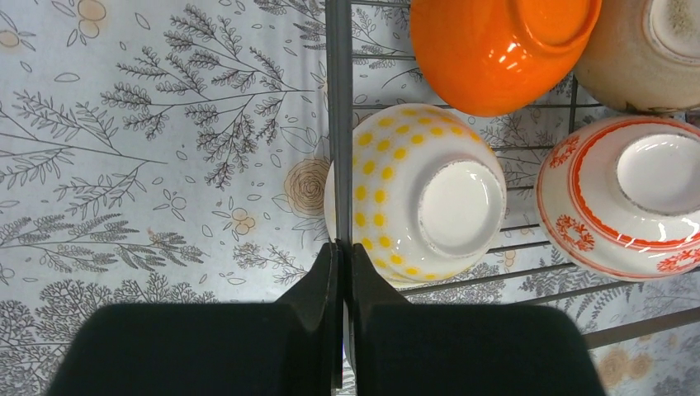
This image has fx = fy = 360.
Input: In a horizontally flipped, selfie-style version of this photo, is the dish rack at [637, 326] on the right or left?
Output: left
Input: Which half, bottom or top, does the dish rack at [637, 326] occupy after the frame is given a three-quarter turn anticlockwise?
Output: bottom
